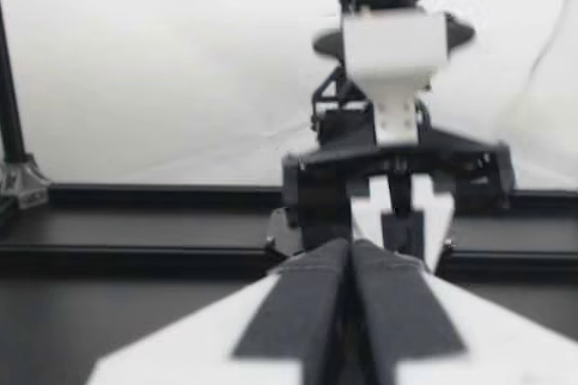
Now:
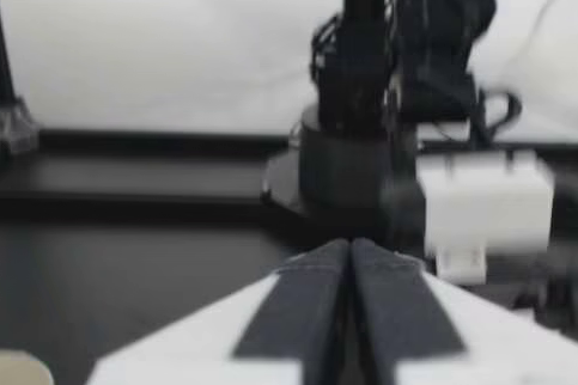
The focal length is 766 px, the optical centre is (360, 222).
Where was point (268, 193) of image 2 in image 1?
[272, 242]
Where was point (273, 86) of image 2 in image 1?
[275, 140]
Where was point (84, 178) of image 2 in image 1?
[91, 232]
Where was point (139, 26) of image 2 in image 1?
[145, 85]
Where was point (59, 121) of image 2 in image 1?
[67, 177]
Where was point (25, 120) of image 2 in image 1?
[35, 175]
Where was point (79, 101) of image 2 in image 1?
[87, 157]
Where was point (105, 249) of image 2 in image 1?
[112, 301]
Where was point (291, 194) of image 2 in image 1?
[294, 244]
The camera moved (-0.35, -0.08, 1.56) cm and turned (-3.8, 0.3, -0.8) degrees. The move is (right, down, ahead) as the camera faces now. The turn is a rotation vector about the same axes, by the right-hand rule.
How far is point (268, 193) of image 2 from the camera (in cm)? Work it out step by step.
In image 1: (272, 242)
Lens distortion: small
Corrected for the turn = (272, 242) rotated by (3.8, -0.3, 0.8) degrees = (268, 190)
Parallax in y = 190 - 193 = -3 px, too small to triangulate
Estimated depth ≈ 75.6 cm
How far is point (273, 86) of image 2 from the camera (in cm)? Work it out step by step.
In image 1: (275, 140)
Lens distortion: small
Corrected for the turn = (275, 140) rotated by (3.8, -0.3, 0.8) degrees = (272, 87)
Parallax in x = 272 - 273 = -1 px, too small to triangulate
Estimated depth ≈ 99.3 cm
